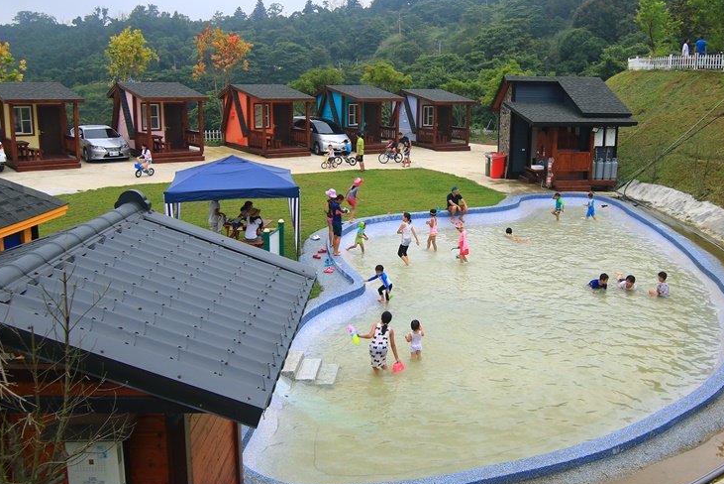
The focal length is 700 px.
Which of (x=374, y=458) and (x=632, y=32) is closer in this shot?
(x=374, y=458)

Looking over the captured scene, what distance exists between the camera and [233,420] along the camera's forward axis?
4.79 meters

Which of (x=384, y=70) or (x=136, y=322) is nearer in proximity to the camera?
(x=136, y=322)

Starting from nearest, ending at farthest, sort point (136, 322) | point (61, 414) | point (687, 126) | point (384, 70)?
point (61, 414) → point (136, 322) → point (687, 126) → point (384, 70)

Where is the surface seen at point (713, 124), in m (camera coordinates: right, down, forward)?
(13.81, -4.60, 26.37)

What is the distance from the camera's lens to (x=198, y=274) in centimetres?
677

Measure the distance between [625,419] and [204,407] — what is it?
687 cm

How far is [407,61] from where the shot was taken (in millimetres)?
74871

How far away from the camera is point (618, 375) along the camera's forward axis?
10.9m

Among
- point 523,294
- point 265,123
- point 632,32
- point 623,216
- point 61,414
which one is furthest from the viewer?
point 632,32

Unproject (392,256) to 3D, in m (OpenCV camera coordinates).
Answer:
(0.79, 0.36, 17.75)

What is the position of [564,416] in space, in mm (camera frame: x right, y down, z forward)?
(2830, 2429, 9721)

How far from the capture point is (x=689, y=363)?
11444mm

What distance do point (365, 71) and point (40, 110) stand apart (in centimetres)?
2109

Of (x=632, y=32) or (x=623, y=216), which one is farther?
(x=632, y=32)

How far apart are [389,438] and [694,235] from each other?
48.6ft

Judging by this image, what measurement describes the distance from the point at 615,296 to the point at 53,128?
25460 mm

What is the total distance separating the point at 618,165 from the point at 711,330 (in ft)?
54.4

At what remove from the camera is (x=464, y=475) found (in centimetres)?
818

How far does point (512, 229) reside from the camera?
20783 millimetres

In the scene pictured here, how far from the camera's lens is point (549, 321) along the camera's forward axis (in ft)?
43.2

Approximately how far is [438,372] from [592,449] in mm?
2995

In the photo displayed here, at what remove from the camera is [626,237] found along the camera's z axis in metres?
19.9
